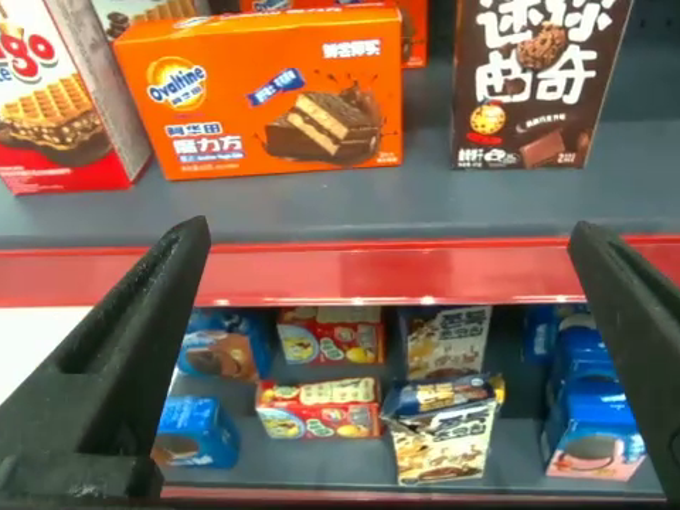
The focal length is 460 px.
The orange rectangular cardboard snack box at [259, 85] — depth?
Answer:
Approx. 29.8 centimetres.
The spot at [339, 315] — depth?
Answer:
Approx. 64.2 centimetres.
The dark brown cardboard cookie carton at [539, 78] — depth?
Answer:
Approx. 27.6 centimetres.
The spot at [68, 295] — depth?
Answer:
Approx. 33.6 centimetres.
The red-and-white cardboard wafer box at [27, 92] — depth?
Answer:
Approx. 30.7 centimetres.
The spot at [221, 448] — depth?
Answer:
Approx. 58.2 centimetres.
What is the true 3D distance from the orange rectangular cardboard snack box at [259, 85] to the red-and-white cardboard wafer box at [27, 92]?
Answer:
Approx. 15.3 centimetres.
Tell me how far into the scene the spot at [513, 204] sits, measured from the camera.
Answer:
Approx. 29.2 centimetres.
